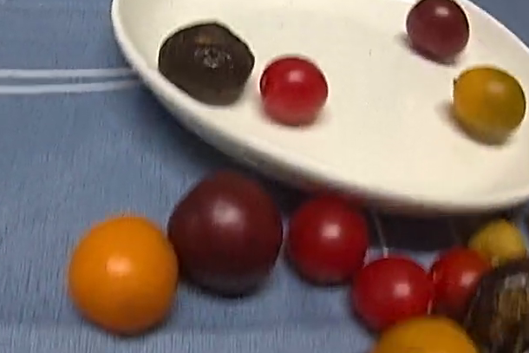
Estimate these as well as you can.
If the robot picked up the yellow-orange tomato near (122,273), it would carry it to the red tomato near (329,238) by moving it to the right in the frame.
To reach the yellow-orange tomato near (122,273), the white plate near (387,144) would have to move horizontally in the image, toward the left.
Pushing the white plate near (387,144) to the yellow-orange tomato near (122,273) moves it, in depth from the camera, closer
